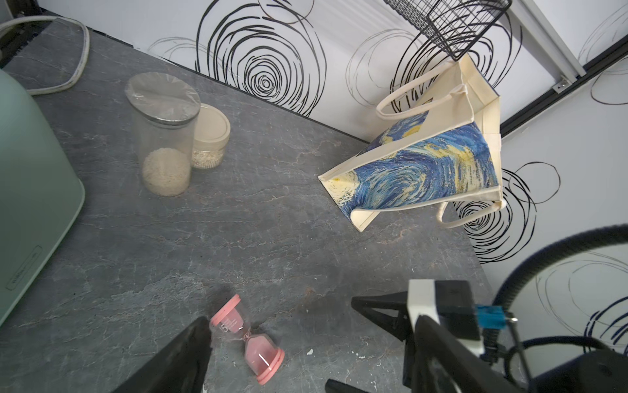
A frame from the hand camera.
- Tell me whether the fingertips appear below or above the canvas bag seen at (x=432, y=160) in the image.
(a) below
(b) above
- (a) below
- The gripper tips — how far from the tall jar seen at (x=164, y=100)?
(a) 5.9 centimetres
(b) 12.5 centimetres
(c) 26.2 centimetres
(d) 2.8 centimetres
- (c) 26.2 centimetres
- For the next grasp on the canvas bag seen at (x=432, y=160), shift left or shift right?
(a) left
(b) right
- (b) right
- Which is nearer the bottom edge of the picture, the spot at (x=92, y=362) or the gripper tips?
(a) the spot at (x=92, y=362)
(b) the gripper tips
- (a) the spot at (x=92, y=362)
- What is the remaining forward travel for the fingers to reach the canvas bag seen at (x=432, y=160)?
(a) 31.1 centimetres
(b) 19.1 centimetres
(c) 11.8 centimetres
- (a) 31.1 centimetres
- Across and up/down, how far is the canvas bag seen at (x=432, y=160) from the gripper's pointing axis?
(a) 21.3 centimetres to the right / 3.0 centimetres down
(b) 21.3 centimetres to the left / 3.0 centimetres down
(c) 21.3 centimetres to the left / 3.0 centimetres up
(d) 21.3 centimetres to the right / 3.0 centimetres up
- (a) 21.3 centimetres to the right / 3.0 centimetres down
